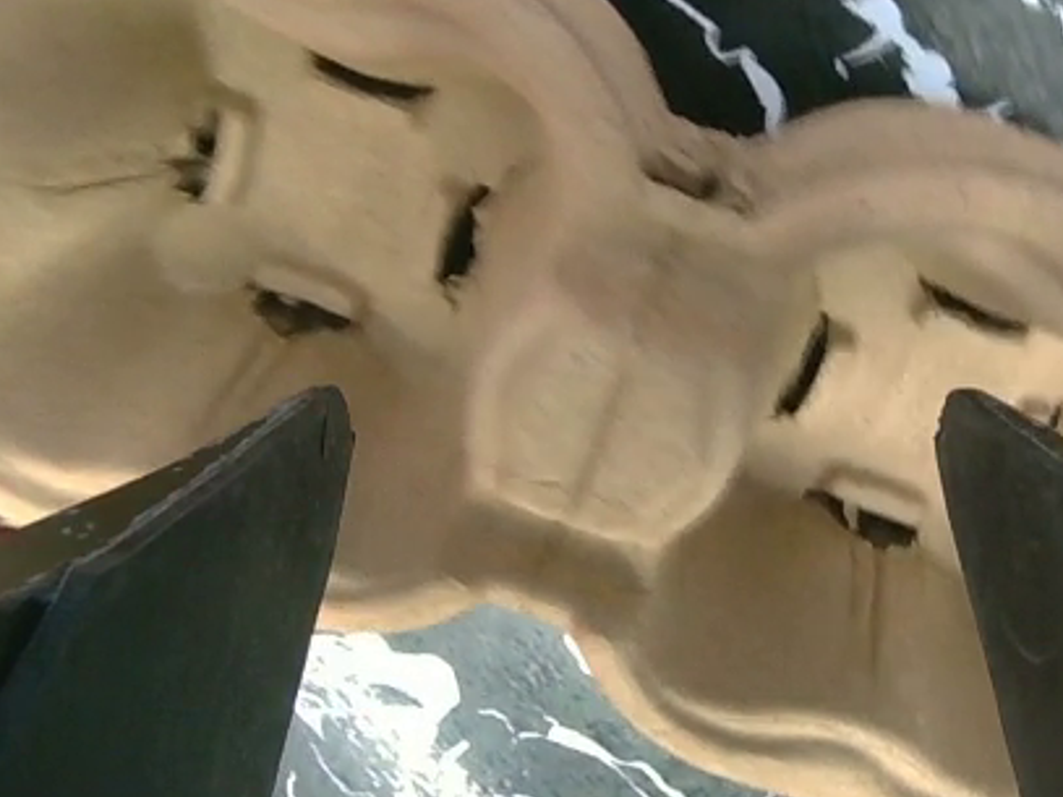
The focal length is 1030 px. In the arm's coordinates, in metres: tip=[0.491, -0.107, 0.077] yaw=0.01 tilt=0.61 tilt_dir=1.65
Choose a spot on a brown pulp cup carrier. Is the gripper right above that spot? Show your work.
Brown pulp cup carrier: at (220, 124)
Where the gripper would land: (640, 413)
Error right in the picture ≈ -0.074 m
Error up in the picture ≈ 0.039 m
Picture right, in the arm's axes = (cos(yaw), sin(yaw)) = (cos(0.01), sin(0.01)) = (1.000, 0.010)
Picture up, in the arm's axes = (-sin(yaw), cos(yaw)) = (-0.010, 1.000)
Move = error right × picture right + error up × picture up = -0.074 × (1.000, 0.010) + 0.039 × (-0.010, 1.000) = (-0.074, 0.038) m
New position = tip + move = (0.491, -0.107) + (-0.074, 0.038) = (0.417, -0.069) m
Length of the move = √((-0.074)² + 0.038²) = 0.083 m
Lined up (within 0.02 m)? 0.083 ≥ 0.02, so no
